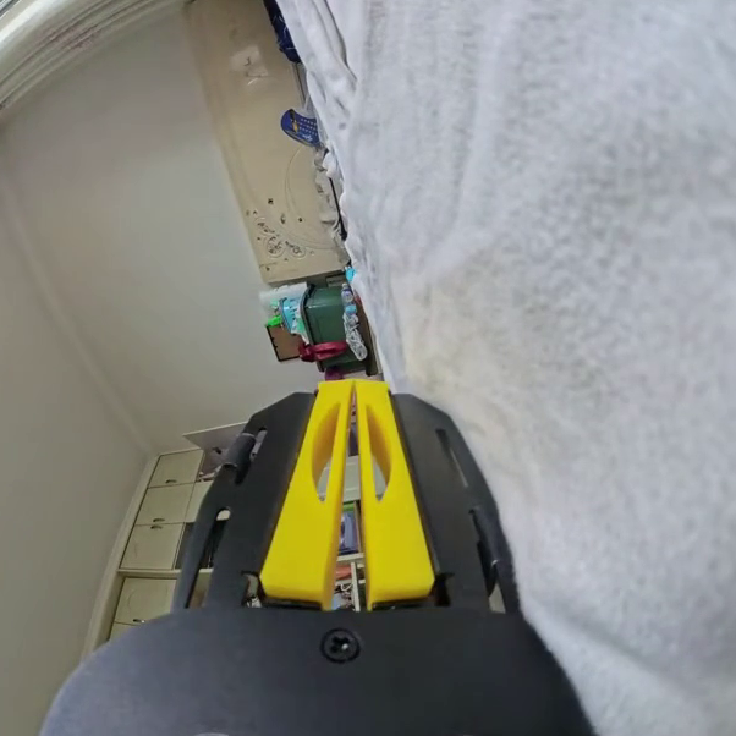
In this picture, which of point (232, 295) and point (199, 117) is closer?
point (199, 117)

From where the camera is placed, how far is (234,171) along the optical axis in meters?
2.720

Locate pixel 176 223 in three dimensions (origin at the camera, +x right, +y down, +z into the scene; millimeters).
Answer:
(-1856, -1437, 2883)

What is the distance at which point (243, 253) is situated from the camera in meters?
3.214

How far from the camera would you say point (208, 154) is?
2569 millimetres

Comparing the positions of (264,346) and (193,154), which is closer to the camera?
(193,154)

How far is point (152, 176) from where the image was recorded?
254.6 centimetres

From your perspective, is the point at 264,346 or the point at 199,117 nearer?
the point at 199,117

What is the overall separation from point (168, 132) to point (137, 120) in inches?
13.18

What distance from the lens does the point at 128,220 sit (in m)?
2.725

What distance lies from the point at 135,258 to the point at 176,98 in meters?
1.653

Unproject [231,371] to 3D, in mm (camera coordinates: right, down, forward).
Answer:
(-1672, 30, 4013)

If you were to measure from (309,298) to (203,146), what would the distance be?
5.899 ft

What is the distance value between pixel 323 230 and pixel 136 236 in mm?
1919

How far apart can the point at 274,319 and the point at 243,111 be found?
2086mm

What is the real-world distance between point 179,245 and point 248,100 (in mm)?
1545

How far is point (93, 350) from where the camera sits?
11.446ft

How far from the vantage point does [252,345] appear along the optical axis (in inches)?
151.53

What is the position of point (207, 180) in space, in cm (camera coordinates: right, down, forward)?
(-147.2, -175.9, 271.4)

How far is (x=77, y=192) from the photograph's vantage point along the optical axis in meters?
2.367

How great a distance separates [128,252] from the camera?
2920 mm
